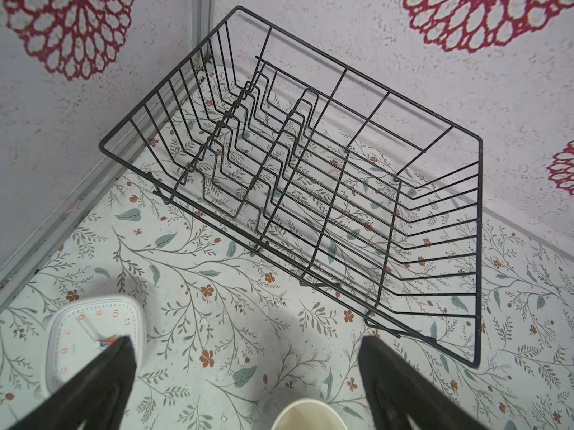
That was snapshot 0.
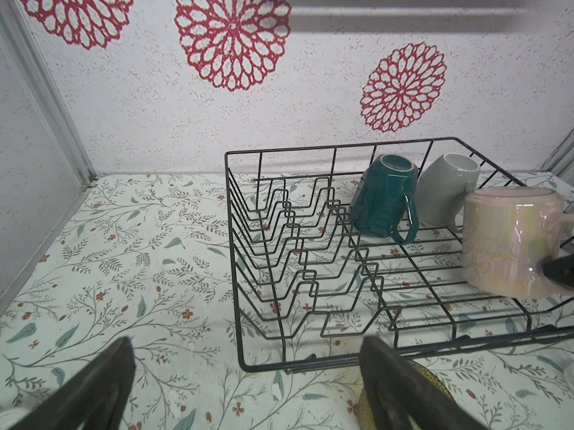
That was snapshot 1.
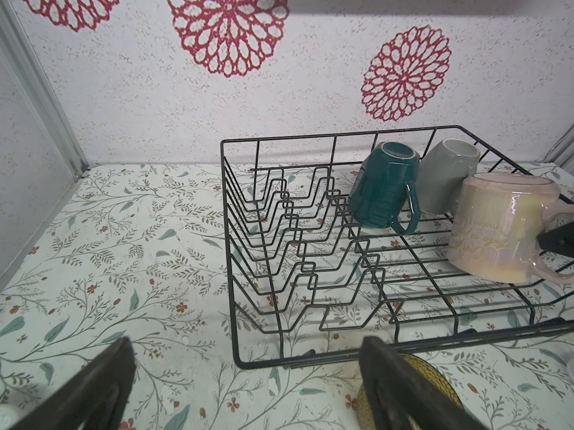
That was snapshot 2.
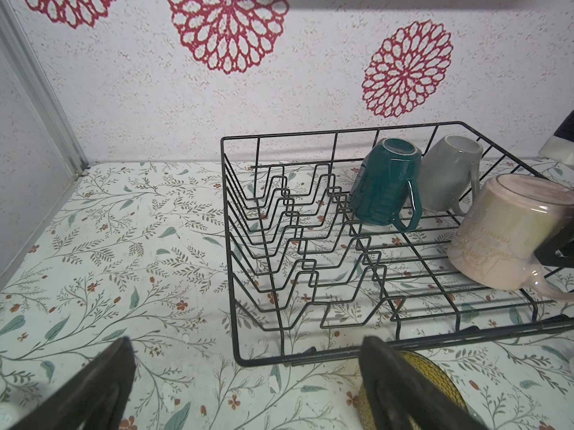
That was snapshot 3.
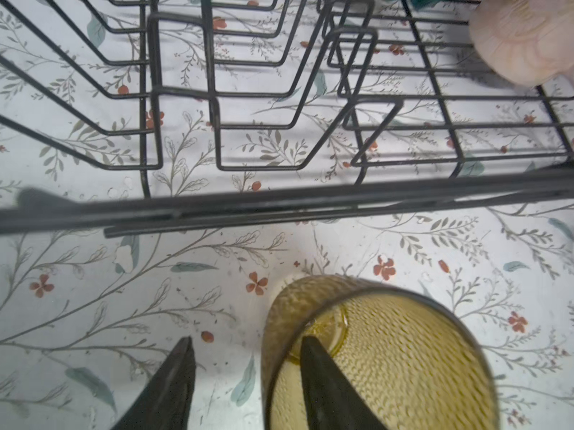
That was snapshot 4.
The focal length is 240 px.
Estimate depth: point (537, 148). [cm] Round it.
about 24 cm
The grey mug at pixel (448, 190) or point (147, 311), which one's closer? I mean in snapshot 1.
point (147, 311)
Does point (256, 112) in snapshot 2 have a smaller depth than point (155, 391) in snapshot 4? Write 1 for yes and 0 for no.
0
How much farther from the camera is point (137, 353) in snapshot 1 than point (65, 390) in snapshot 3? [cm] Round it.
22 cm
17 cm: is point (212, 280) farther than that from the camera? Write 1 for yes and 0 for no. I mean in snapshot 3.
1
